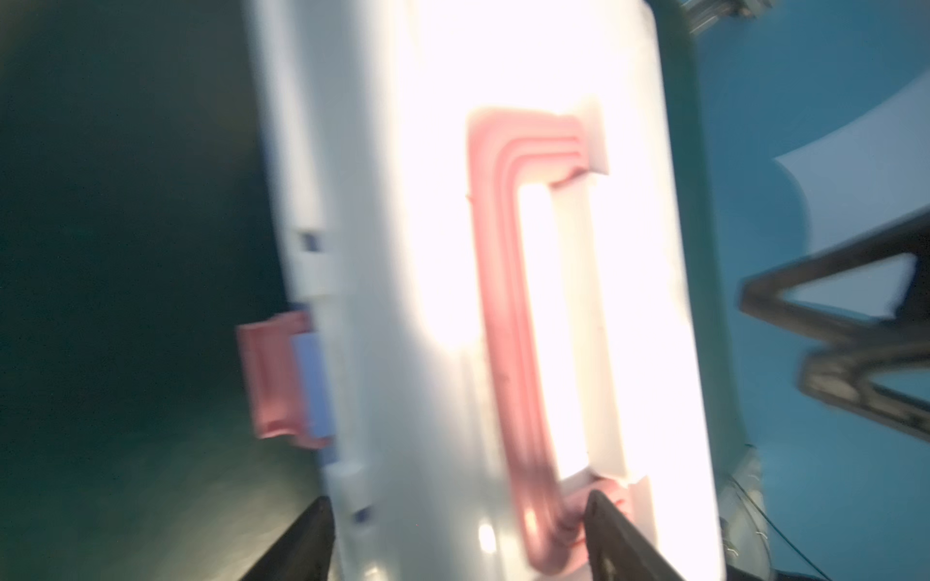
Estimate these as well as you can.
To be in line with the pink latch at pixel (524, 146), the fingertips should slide 2 centimetres to the right.
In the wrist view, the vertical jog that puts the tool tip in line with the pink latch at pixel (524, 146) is 9 centimetres up.
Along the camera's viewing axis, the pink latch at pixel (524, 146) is 9 centimetres out.
